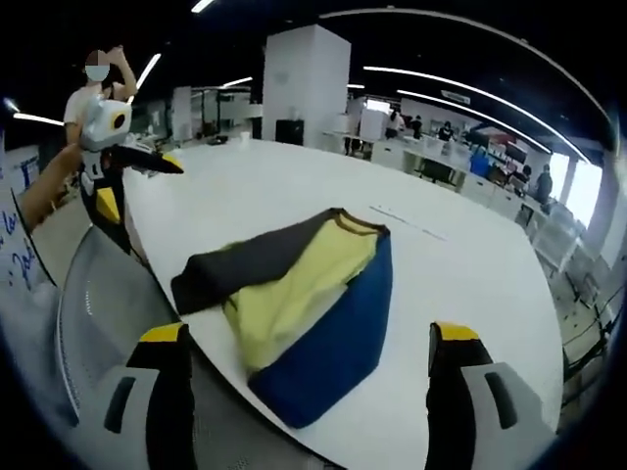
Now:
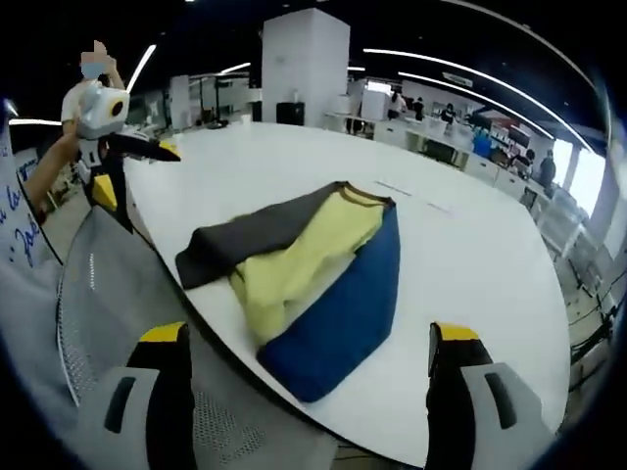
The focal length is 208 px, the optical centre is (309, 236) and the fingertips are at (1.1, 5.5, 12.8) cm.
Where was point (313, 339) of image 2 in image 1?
[304, 368]
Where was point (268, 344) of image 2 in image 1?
[259, 372]
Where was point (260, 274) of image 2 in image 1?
[253, 304]
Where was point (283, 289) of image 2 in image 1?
[276, 319]
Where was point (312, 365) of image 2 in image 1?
[302, 393]
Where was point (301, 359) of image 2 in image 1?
[292, 388]
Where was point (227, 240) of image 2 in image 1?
[221, 268]
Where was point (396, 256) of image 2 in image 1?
[388, 286]
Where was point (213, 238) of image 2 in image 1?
[207, 266]
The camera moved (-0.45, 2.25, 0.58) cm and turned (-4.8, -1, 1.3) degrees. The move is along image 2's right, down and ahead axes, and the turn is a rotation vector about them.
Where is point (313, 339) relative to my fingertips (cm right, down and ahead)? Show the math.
Same point in image 1: (304, 368)
Lens distortion: too large to triangulate
Depth by eye ≈ 21.8 cm
Right of the camera ≈ 0.5 cm
Down from the camera ≈ 11.9 cm
From the fingertips = (right, down, depth) - fingertips = (0.5, 11.9, 21.8) - (1.1, 5.5, 12.8) = (-0.6, 6.4, 9.0) cm
Is that point where the fingertips would close? no
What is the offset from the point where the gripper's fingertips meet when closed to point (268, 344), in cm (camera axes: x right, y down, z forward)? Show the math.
Same point in image 1: (259, 372)
Lens distortion: too large to triangulate
Depth by eye ≈ 21.3 cm
Right of the camera ≈ -4.8 cm
Down from the camera ≈ 12.6 cm
From the fingertips = (right, down, depth) - fingertips = (-4.8, 12.6, 21.3) - (1.1, 5.5, 12.8) = (-5.9, 7.1, 8.5) cm
Is that point where the fingertips would close? no
